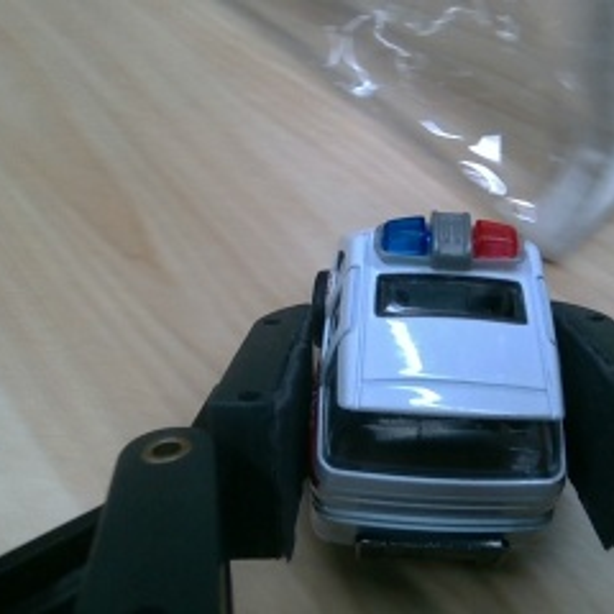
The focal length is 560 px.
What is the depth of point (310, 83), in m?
0.172
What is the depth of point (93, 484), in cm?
10.6
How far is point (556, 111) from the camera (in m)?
0.167
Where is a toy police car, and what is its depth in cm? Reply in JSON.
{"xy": [438, 413], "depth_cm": 7.3}
